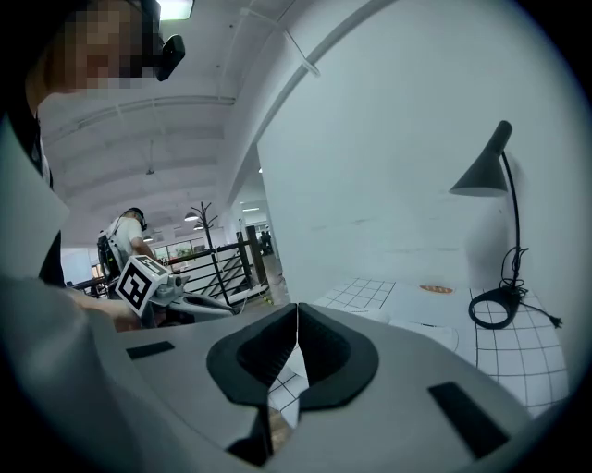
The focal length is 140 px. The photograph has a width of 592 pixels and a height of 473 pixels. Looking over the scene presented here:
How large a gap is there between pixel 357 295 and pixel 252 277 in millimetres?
2753

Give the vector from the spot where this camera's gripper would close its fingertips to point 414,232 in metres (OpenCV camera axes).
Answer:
(0.465, -0.063, 0.349)

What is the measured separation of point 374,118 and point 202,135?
142.14 inches

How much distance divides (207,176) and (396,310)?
18.259ft

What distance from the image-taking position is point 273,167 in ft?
4.109

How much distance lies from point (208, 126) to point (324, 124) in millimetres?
3208

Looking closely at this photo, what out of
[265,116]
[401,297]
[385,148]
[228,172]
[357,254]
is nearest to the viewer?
[401,297]

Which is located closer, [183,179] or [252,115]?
[252,115]

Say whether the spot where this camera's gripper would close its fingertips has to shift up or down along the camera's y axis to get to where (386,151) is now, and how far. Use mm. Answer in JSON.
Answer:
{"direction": "up", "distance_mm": 398}

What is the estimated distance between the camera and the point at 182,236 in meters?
4.376

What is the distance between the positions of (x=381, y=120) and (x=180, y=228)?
6.182 metres

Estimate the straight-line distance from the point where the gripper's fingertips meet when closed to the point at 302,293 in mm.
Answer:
1286

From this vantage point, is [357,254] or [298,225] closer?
[357,254]

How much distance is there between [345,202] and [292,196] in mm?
500

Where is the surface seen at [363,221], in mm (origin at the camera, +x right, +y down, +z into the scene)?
(319, -66, 639)

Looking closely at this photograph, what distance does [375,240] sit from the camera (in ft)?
1.998

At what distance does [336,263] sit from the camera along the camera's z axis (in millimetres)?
849

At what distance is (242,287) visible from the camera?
2803 mm

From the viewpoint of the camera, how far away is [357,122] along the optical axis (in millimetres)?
524

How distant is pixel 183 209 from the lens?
435.4 centimetres

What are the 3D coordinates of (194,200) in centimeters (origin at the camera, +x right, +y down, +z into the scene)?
(-389.2, -127.9, 445.7)

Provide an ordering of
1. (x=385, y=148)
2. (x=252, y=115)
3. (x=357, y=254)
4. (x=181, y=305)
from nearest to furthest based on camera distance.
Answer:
(x=181, y=305), (x=385, y=148), (x=357, y=254), (x=252, y=115)

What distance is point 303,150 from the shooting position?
86.4cm

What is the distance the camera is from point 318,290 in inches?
41.67

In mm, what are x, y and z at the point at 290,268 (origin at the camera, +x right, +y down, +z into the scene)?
(-74, 334, 1362)

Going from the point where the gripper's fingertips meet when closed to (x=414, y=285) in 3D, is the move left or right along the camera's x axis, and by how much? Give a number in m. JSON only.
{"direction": "right", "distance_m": 0.478}

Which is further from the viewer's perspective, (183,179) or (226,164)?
(183,179)
